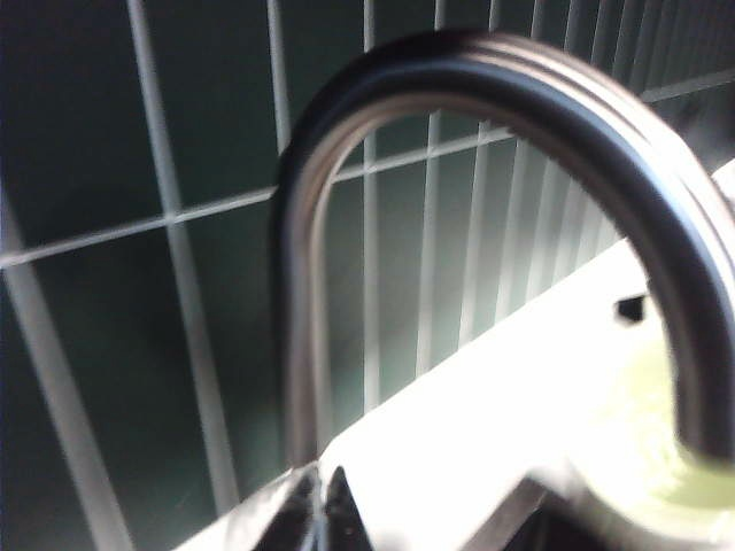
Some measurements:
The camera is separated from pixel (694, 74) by 35.1 in.
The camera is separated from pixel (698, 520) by 17.9 in.
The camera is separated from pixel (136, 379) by 11.9 in.
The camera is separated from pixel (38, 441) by 10.8 in.
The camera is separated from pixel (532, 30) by 19.0 in.
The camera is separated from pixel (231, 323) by 13.4 in.
